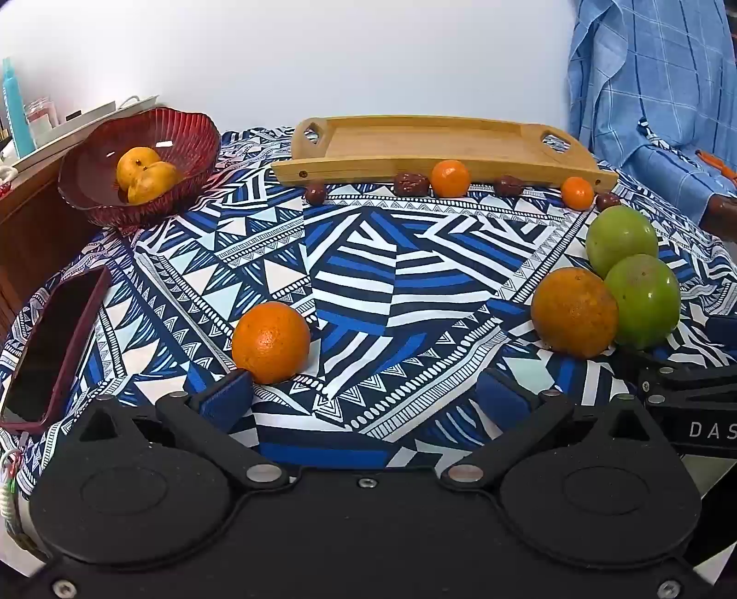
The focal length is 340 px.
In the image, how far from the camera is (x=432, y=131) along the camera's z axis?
0.47 m

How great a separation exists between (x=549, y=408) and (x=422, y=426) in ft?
0.20

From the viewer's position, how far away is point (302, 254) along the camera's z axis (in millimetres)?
240

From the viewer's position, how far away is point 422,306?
19.6 cm

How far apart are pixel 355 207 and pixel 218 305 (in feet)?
0.46

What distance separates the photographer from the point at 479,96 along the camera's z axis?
641 millimetres

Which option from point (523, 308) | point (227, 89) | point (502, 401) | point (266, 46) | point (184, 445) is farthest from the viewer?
point (227, 89)

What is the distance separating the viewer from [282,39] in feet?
1.75

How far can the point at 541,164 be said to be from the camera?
30.1cm

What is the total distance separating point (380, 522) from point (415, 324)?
0.14 metres

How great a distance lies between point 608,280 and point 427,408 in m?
0.13

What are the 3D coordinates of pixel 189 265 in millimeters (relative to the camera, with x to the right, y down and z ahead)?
(-139, -20, 244)

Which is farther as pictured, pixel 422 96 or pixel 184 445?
pixel 422 96

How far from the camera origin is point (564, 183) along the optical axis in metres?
0.28

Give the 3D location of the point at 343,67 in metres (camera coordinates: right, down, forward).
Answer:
(-0.047, -0.449, 0.588)

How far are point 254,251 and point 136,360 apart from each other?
0.389 ft

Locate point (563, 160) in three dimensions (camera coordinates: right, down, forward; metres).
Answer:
(0.253, -0.168, 0.368)

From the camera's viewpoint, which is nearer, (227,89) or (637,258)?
(637,258)

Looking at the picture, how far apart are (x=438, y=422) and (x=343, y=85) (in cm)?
67.9

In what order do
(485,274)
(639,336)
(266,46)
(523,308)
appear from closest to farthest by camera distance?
(639,336) < (523,308) < (485,274) < (266,46)

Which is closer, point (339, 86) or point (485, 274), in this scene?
point (485, 274)

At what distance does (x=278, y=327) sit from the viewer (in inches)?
5.97

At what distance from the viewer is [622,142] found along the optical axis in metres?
0.54
